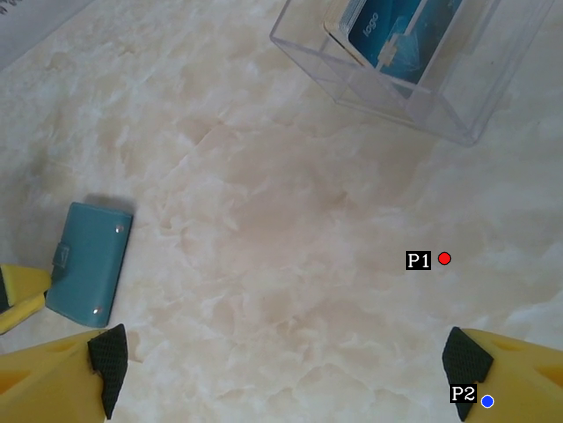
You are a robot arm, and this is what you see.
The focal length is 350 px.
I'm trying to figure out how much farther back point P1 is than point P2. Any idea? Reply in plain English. Point P1 is more remote from the camera than point P2 by 0.114 metres.
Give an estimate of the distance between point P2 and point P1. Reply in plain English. The Euclidean distance from point P2 to point P1 measures 0.124 metres.
